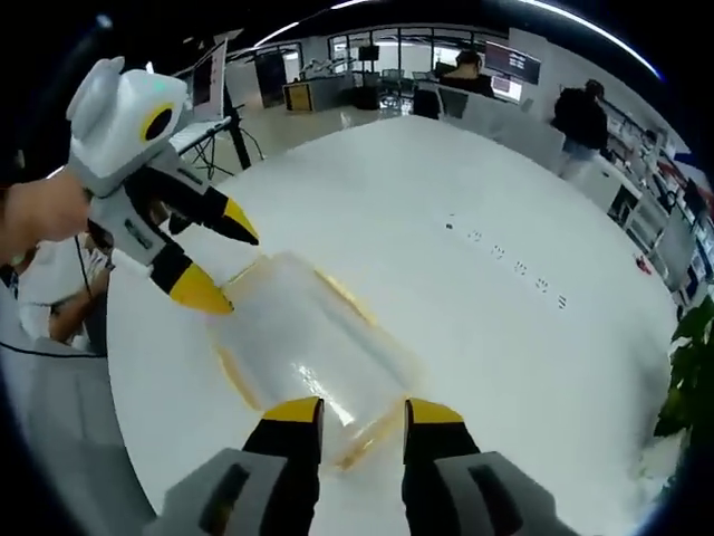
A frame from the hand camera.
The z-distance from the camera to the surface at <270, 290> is 28 centimeters.
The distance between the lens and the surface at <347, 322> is 25 centimeters.
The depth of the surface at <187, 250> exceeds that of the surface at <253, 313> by 8 centimeters.
